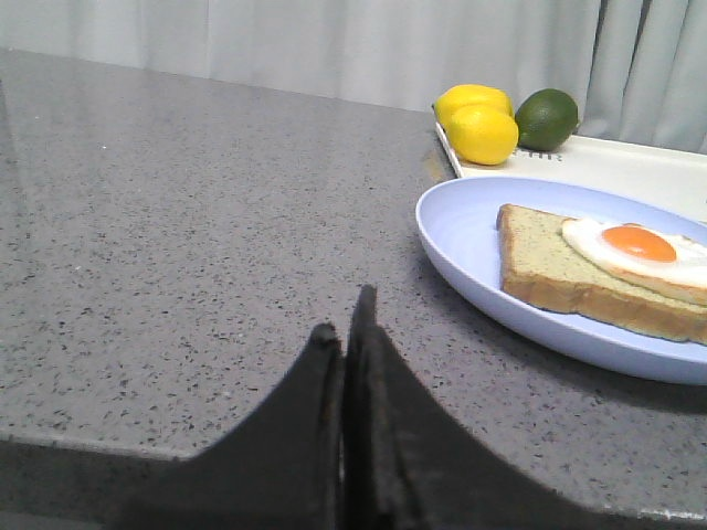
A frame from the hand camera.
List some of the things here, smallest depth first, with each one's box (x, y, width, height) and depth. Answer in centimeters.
1. toast with fried egg: [497, 204, 210, 140], 29.9 cm
2. light blue plate: [415, 177, 292, 207], 38.0 cm
3. yellow lemon: [446, 105, 73, 60], 51.5 cm
4. white tray: [435, 124, 272, 98], 59.2 cm
5. yellow lemon: [433, 84, 80, 46], 61.1 cm

